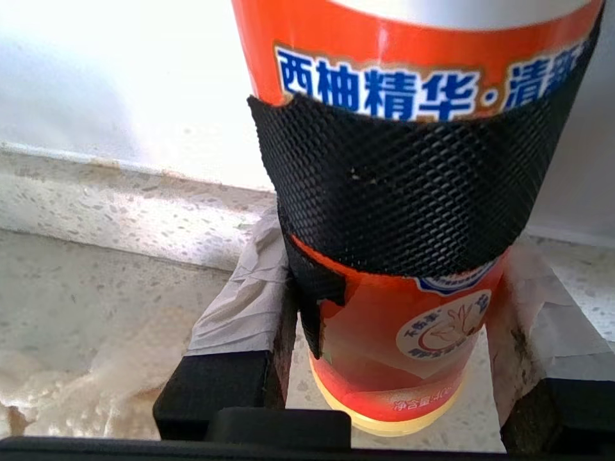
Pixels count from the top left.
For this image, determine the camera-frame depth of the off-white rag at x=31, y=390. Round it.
15cm
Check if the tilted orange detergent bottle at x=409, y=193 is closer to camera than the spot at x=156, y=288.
yes
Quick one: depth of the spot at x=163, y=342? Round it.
17cm
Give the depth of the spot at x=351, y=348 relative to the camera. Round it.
10cm
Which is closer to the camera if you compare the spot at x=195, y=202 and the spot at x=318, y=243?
the spot at x=318, y=243
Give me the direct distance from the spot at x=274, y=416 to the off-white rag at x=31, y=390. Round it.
13cm
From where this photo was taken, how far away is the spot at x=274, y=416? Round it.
7cm
